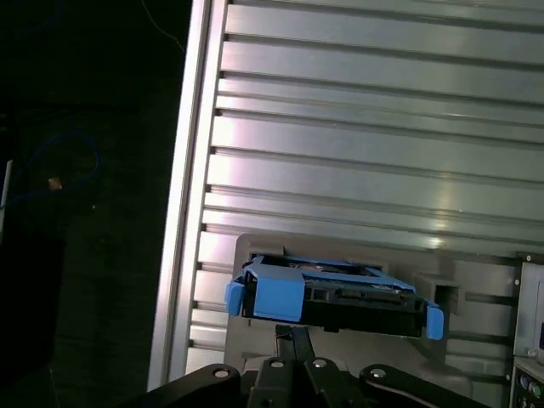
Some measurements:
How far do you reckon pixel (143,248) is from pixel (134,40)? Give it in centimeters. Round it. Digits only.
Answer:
74
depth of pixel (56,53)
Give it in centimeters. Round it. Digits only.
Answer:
119
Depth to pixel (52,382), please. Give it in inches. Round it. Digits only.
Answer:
45
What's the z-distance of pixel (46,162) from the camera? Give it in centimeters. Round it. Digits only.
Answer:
117
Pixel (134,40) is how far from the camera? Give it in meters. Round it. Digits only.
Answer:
1.18
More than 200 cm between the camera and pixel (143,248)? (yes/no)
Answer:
no
